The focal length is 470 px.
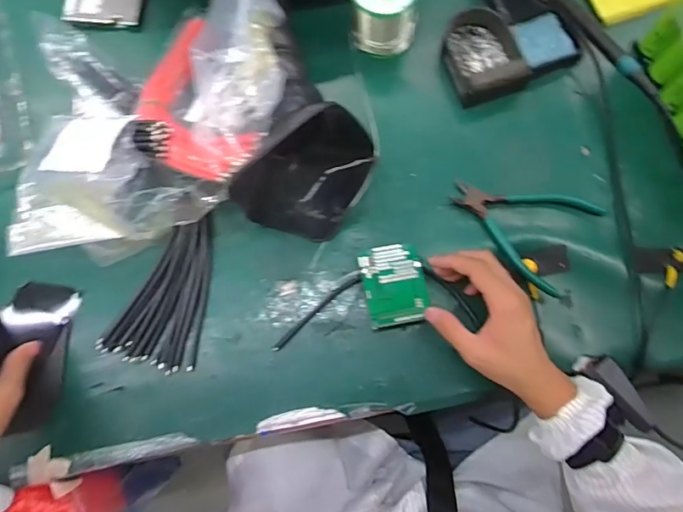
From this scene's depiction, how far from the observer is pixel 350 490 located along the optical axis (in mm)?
561

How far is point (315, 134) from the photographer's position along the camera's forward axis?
47.2cm

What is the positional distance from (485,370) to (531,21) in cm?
39.6

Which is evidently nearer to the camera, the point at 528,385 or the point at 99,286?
the point at 528,385

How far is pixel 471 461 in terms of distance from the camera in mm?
588

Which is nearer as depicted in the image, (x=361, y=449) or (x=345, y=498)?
(x=345, y=498)

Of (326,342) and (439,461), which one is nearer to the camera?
(326,342)

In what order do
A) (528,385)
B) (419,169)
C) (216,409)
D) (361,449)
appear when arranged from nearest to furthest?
(528,385) → (216,409) → (419,169) → (361,449)

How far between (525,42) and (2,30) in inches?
22.93

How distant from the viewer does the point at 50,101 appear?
56.6 centimetres

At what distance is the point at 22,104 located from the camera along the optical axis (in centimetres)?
53.2

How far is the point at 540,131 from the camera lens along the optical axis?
0.518 meters

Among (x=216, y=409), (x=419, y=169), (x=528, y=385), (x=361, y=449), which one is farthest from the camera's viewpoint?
(x=361, y=449)

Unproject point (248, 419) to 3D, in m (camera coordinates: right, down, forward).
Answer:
(-0.087, 0.154, 0.455)

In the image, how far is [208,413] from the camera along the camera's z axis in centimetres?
45.4

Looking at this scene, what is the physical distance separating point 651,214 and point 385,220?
0.913 ft

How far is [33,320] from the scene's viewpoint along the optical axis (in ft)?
1.564

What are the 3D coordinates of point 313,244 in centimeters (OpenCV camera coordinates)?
(-2.8, -1.2, 49.4)

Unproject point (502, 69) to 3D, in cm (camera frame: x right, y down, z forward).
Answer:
(17.6, -20.3, 50.4)

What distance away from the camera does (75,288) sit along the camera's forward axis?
493 mm

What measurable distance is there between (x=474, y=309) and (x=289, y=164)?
23.7cm

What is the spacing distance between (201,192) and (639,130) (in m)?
0.456

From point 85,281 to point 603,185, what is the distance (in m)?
0.545
